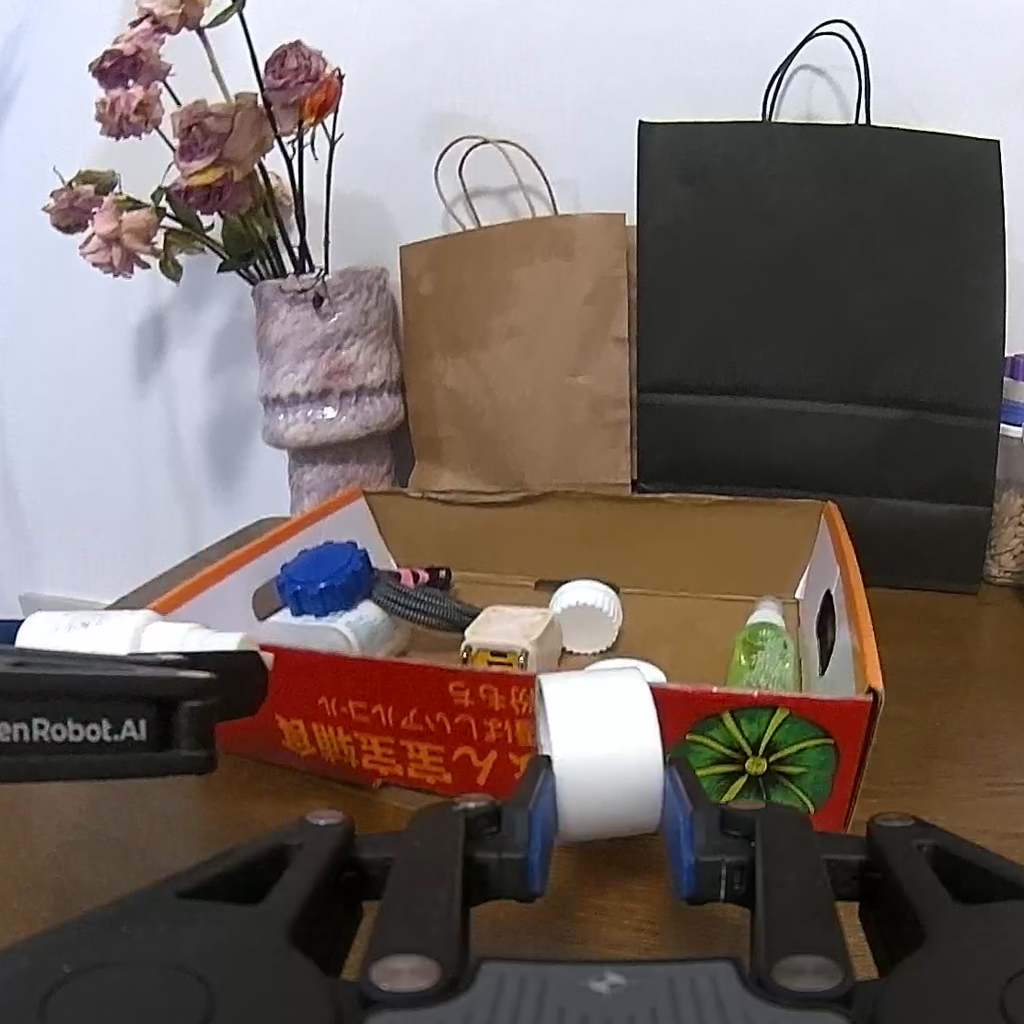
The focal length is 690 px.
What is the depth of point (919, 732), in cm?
30.8
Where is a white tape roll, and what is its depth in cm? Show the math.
Pixel: (595, 720)
Endpoints: (593, 671), (609, 837)
Span in the image = √((609 - 593)² + (837 - 671)²) = 167 px
Physical span ≈ 3.6 cm
Distance from the camera = focal length · physical span / span in the image = 690 · 3.6 / 167 = 14.9 cm
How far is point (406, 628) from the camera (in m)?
0.385
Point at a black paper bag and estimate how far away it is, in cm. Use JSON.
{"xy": [825, 272], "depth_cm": 39.6}
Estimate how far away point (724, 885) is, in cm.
9.5
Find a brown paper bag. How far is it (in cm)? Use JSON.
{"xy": [517, 384], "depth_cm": 51.9}
